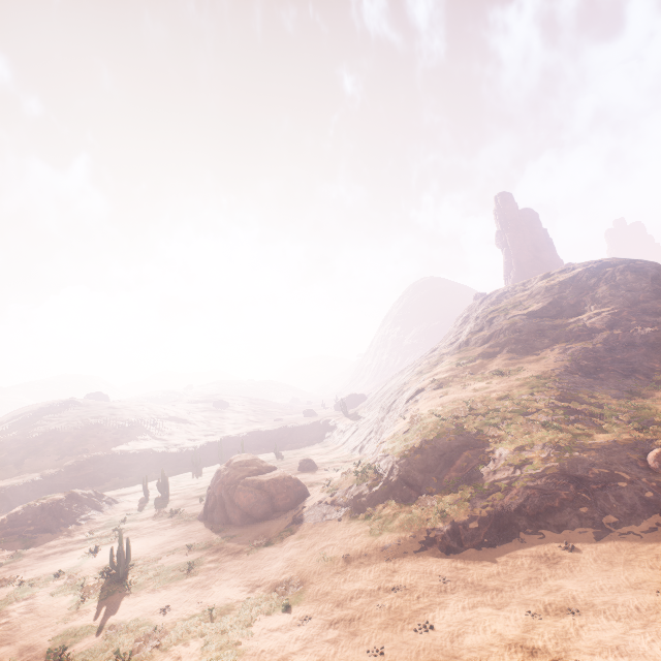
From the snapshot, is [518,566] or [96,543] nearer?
[518,566]

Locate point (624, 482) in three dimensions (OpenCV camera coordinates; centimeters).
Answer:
(1682, 872, 1892)

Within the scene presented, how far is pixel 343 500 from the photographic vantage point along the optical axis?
2467cm

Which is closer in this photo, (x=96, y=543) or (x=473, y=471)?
(x=473, y=471)

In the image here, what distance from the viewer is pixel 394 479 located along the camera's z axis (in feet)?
80.5

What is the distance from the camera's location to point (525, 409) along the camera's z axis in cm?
2806

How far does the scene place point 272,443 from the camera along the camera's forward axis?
72688 millimetres

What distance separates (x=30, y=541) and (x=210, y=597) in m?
28.2

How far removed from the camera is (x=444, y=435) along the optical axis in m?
26.7

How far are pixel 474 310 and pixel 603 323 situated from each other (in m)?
29.5

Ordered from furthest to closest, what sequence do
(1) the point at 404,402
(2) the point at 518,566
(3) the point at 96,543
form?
(1) the point at 404,402
(3) the point at 96,543
(2) the point at 518,566

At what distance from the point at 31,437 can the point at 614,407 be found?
313ft

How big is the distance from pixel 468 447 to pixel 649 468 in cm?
1004

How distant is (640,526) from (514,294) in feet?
178

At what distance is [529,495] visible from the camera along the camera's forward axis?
19562 millimetres

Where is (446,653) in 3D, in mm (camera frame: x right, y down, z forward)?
(4180, 11612, 11891)

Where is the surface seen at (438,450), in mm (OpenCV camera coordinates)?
(8256, 9204, 25281)

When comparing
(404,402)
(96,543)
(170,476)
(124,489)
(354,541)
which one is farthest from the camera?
(170,476)

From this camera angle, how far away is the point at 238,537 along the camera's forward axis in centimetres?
2577

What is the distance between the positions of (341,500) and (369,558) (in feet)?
21.5

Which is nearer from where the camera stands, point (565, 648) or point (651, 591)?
point (565, 648)

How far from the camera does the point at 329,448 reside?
197ft

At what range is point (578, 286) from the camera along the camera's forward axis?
2046 inches
